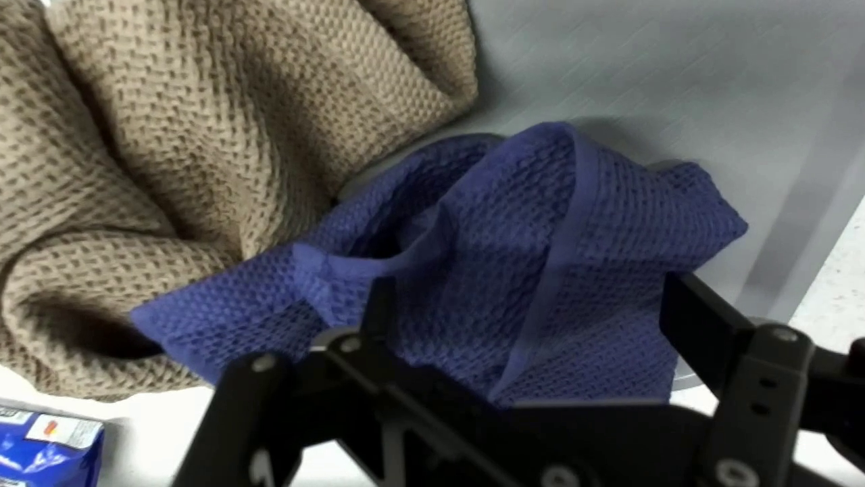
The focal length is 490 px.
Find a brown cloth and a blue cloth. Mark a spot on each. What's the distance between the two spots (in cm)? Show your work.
Brown cloth: at (199, 112), depth ≈ 15.6 cm
Blue cloth: at (545, 230), depth ≈ 16.7 cm
Gap in the image plane ≈ 11.8 cm
Depth gap = 16.7 - 15.6 = 1.1 cm
Straight-line distance = sqrt(gap in the image plane^2 + depth gap^2) = sqrt(11.8^2 + 1.1^2) = 11.9 cm
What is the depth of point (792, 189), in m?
0.22
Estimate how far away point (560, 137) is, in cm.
16.2
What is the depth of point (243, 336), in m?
0.18
